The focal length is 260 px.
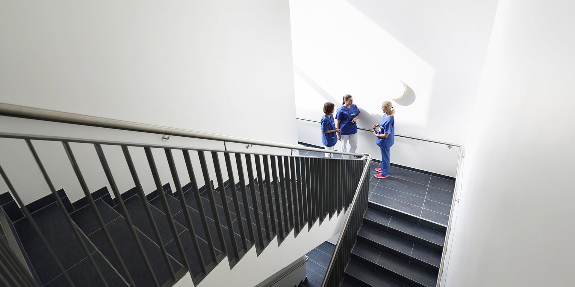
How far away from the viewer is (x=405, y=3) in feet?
15.6

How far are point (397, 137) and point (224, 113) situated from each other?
4340mm

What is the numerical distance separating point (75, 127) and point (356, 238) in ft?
16.2

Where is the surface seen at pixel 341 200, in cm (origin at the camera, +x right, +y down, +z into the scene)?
(93, 98, 450)

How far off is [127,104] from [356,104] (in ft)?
16.1

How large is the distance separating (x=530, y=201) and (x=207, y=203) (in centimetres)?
277

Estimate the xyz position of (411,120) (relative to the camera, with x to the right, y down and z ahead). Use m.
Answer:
(2.75, -0.51, 5.77)

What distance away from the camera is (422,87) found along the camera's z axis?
531 cm

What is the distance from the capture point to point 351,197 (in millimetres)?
5035

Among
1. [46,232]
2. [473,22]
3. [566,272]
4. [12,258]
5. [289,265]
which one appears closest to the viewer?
[566,272]

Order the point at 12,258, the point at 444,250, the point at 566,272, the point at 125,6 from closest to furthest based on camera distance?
the point at 566,272
the point at 12,258
the point at 125,6
the point at 444,250

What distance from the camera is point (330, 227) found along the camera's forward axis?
430cm

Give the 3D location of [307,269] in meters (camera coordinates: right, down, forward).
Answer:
(0.50, 3.15, 6.48)

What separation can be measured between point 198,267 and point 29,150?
1.88 meters

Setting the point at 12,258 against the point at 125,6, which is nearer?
the point at 12,258

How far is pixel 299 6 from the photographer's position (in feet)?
19.4

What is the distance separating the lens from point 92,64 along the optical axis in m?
2.38

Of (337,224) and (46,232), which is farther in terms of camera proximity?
(337,224)

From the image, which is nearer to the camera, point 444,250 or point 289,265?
point 444,250

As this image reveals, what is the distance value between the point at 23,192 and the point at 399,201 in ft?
18.8

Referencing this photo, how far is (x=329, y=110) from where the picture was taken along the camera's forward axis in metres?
5.75

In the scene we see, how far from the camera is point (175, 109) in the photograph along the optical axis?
3.09 metres

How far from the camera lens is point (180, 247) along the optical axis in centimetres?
169
